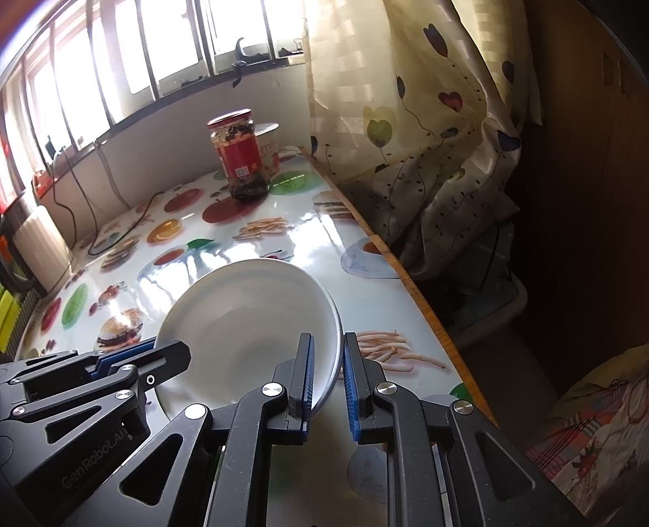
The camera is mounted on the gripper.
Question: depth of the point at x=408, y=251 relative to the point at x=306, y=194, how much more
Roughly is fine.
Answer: 11 centimeters

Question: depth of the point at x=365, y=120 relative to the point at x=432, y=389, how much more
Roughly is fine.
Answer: 22 centimeters

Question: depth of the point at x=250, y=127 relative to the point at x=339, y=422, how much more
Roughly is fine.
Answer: 15 centimeters

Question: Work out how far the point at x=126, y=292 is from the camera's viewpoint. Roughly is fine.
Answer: 26 centimeters

